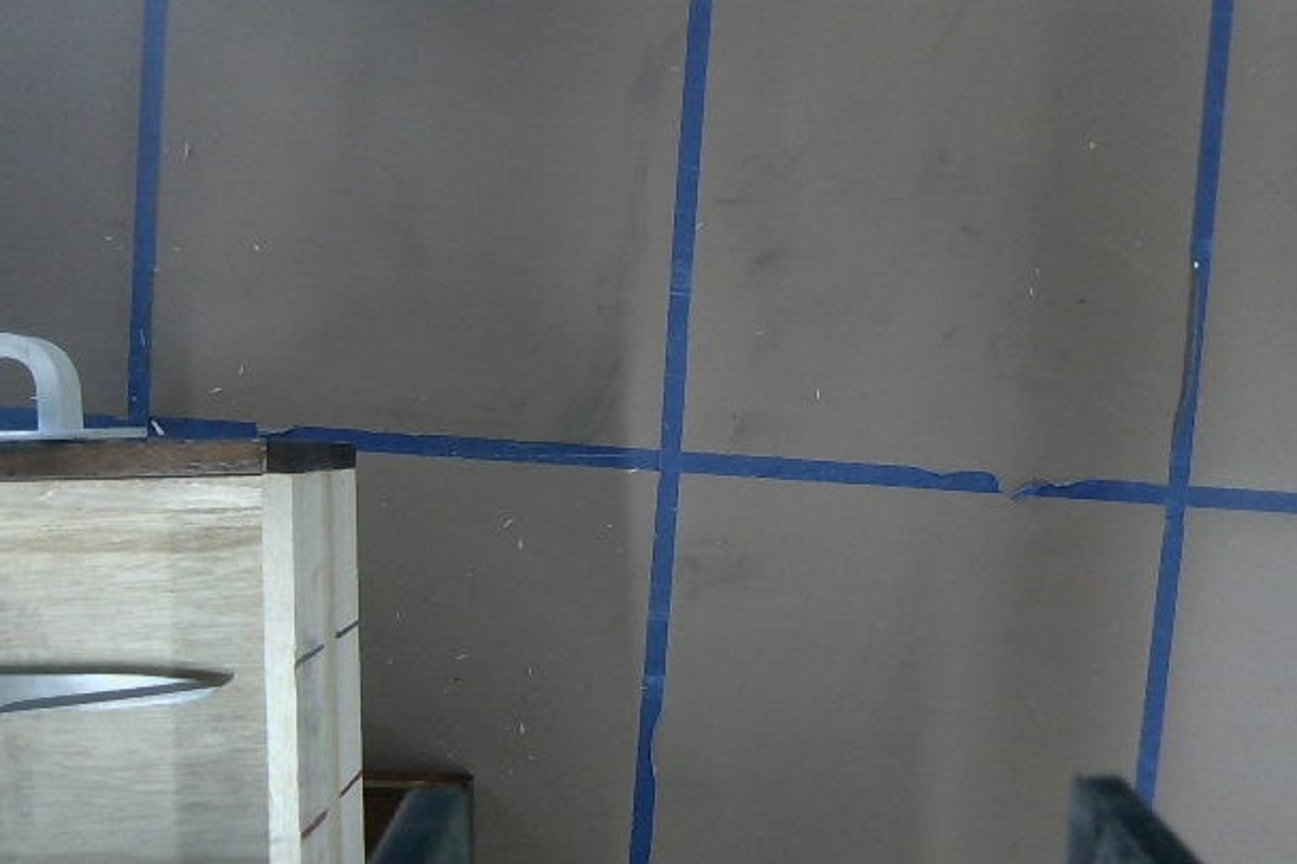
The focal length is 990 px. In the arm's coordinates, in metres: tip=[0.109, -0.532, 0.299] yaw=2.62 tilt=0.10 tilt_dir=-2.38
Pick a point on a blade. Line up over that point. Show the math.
Blade: at (26, 685)
Going straight down, the gripper lands at: (701, 560)
Error right in the image ≈ -0.237 m
Error up in the image ≈ -0.022 m
Image right, in the arm's axes = (cos(yaw), sin(yaw)) = (cos(2.62), sin(2.62)) = (-0.867, 0.498)
Image up, in the arm's axes = (-sin(yaw), cos(yaw)) = (-0.498, -0.867)
Move = error right × image right + error up × image up = -0.237 × (-0.867, 0.498) + (-0.022) × (-0.498, -0.867) = (0.216, -0.099) m
Target = tip + move = (0.109, -0.532) + (0.216, -0.099) = (0.325, -0.631) m
Distance to move = √(0.216² + (-0.099)²) = 0.238 m
Lined up already (within 0.02 m)? 0.238 ≥ 0.02, so no
